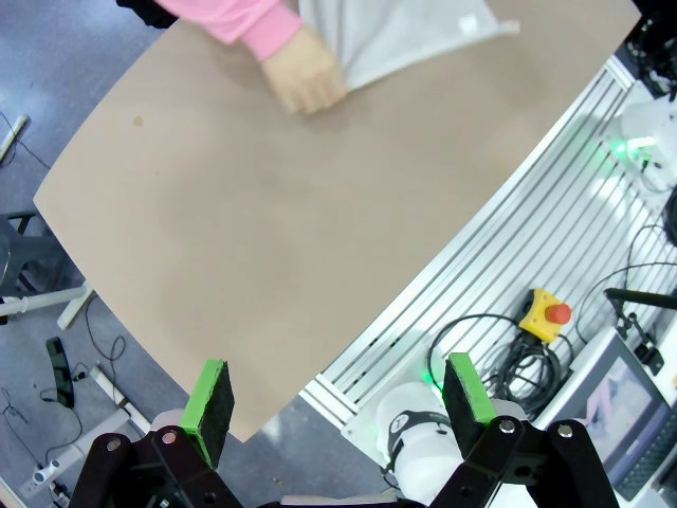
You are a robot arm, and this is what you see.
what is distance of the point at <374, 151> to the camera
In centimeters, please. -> 55
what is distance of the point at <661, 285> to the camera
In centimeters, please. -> 68
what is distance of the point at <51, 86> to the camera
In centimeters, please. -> 144
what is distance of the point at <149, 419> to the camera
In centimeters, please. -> 148
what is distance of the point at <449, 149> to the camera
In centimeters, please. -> 55
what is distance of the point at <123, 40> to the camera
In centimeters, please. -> 142
